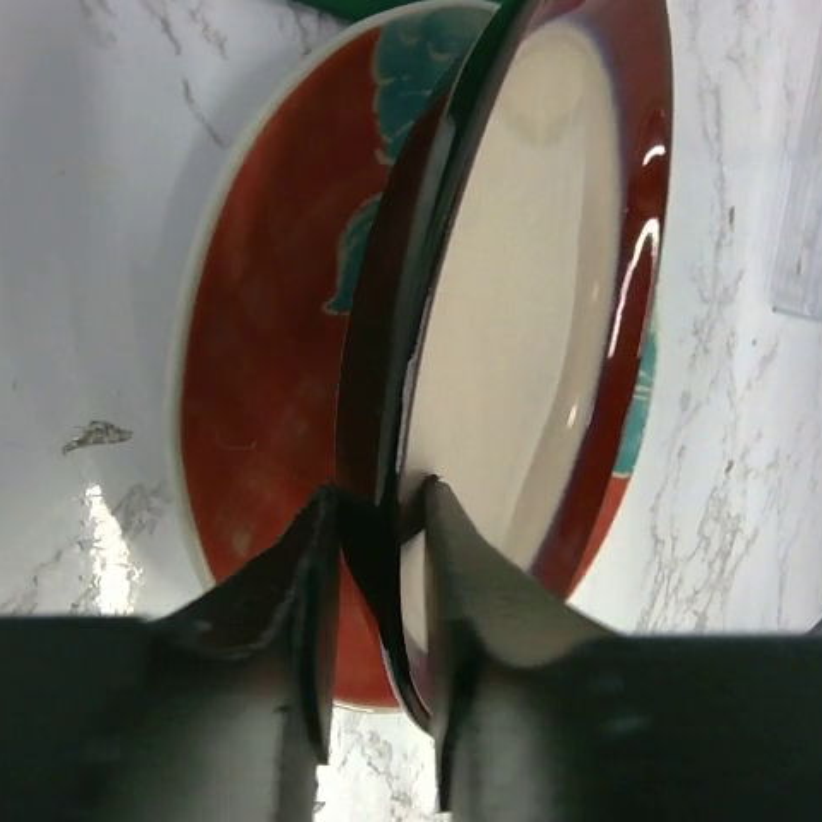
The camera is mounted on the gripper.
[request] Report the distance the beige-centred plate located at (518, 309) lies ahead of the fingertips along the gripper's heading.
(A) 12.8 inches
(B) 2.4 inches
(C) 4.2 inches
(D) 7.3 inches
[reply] B
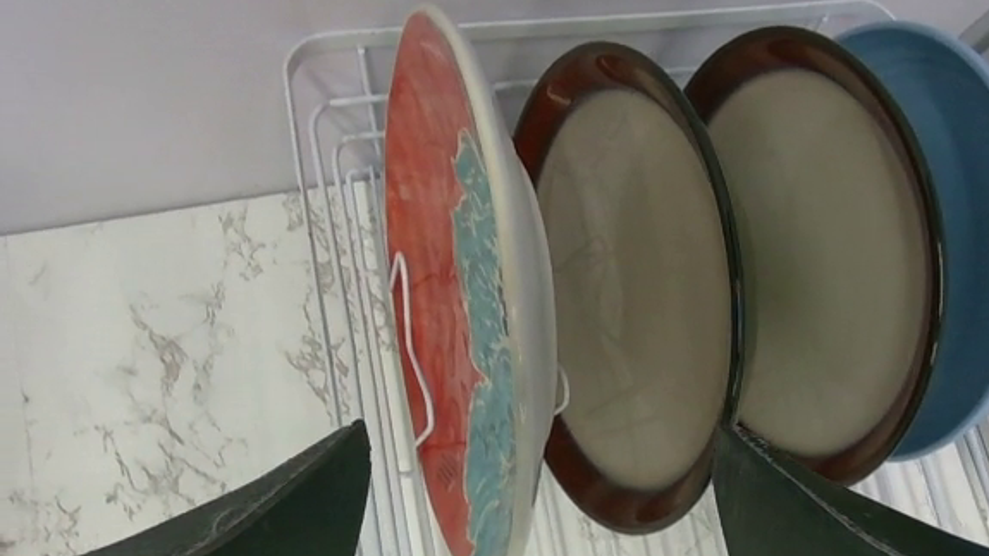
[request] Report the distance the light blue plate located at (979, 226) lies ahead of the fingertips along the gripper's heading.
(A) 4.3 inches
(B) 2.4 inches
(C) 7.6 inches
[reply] A
